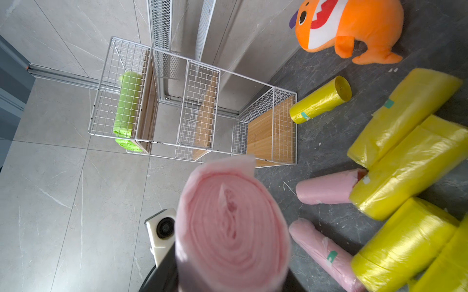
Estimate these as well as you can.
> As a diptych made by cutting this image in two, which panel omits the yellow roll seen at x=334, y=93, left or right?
left
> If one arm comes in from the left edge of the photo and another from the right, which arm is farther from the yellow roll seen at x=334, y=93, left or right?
left
